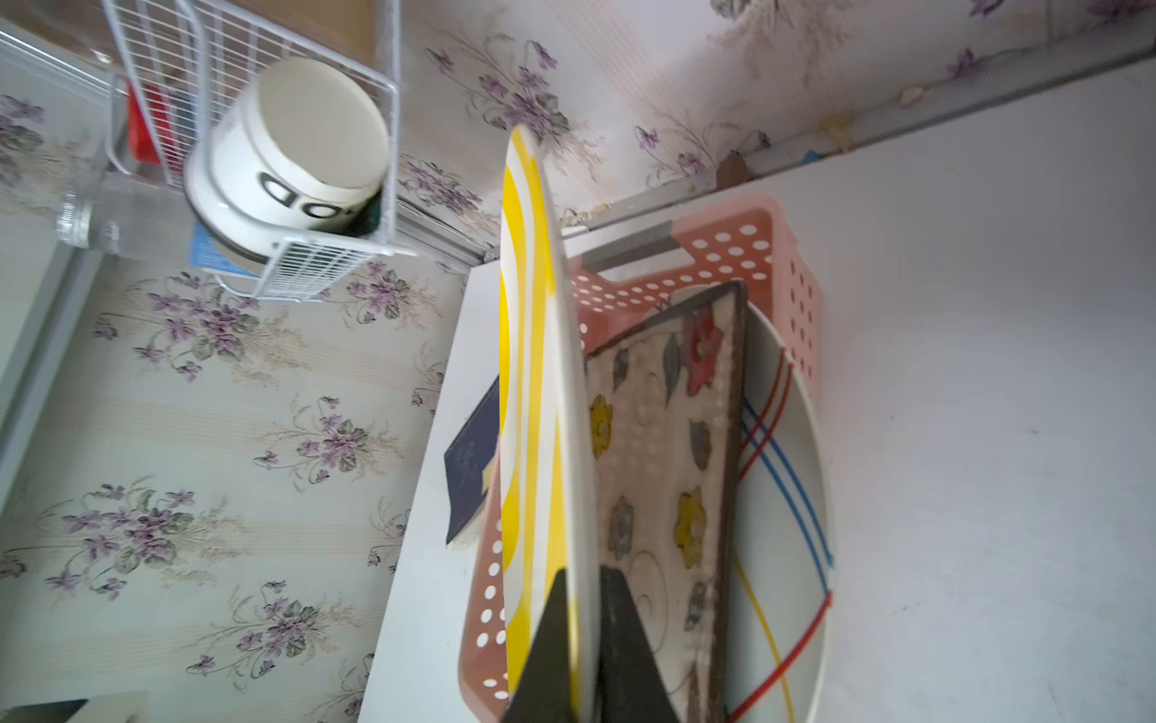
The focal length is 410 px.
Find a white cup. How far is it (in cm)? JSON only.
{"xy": [298, 161], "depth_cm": 19.6}
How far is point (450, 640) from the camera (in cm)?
44.4
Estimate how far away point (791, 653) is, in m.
0.136
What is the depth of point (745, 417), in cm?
17.7
